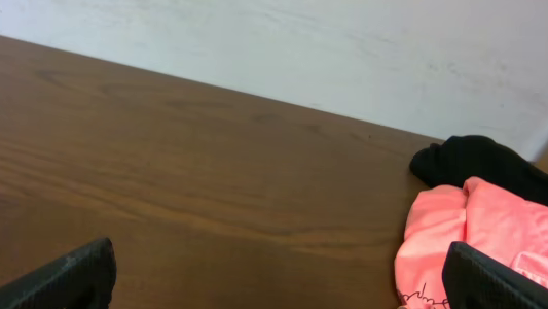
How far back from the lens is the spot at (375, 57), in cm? 57.1 centimeters
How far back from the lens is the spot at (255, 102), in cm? 58.8 centimeters
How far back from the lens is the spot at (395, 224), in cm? 39.8 centimeters
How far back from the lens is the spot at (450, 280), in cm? 9.2 centimeters
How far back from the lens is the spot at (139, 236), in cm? 29.9 centimeters
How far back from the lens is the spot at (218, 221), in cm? 33.5 centimeters
